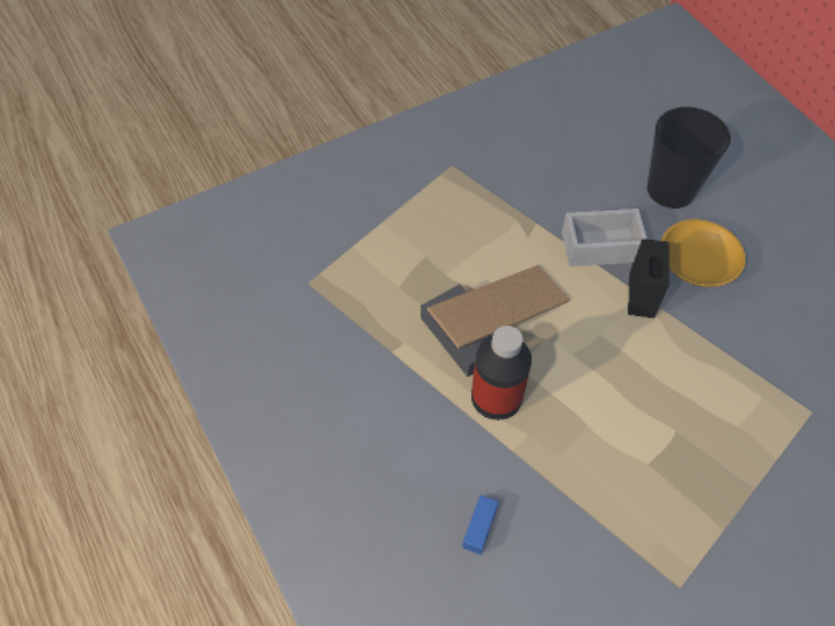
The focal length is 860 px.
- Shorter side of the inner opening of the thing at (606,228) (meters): 0.043
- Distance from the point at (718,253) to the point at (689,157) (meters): 0.139
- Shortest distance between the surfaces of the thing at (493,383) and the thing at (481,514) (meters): 0.095
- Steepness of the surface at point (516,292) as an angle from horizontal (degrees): 15
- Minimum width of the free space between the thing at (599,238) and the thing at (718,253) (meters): 0.020
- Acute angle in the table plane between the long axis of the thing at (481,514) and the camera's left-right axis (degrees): 69
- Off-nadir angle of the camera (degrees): 33
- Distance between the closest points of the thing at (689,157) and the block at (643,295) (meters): 0.106
